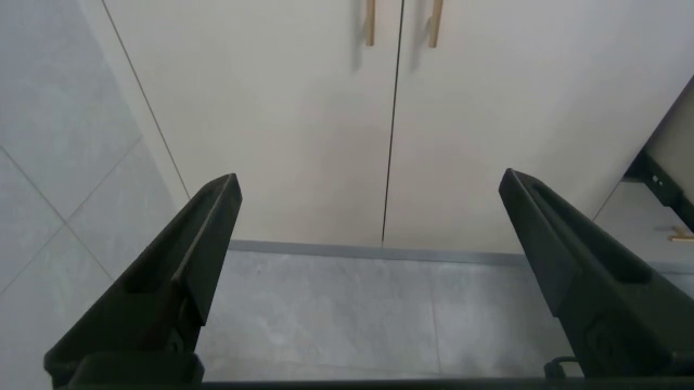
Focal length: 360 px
What depth does the camera see the point at column 587, row 131 at?
a: 1483 millimetres
b: 892 millimetres
c: 537 millimetres
c
How far from the camera would you say the point at column 486, row 60 is?
a: 2035 millimetres
b: 466 millimetres
c: 223 millimetres
d: 973 millimetres
b
At what distance from the camera does the point at column 426, row 140 appear?
a: 891 millimetres
b: 561 millimetres
b
Let me know the depth of the closed cabinet doors at column 386, row 108.
a: 145 millimetres
b: 222 millimetres
c: 524 millimetres
d: 341 millimetres
c
What's the depth of the point at column 472, row 115 in this frame?
a: 526 millimetres
b: 1499 millimetres
c: 311 millimetres
d: 888 millimetres
a
Estimate the camera's range to the point at column 182, row 37.
a: 1689 millimetres
b: 466 millimetres
c: 887 millimetres
b
How far are the point at column 472, row 115 and the closed cabinet doors at column 386, row 108 from each other?
a: 27 millimetres
b: 59 millimetres
c: 128 millimetres
c
what is distance of the point at column 660, row 86 to the camera
a: 160 millimetres
b: 278 millimetres
c: 483 millimetres
c
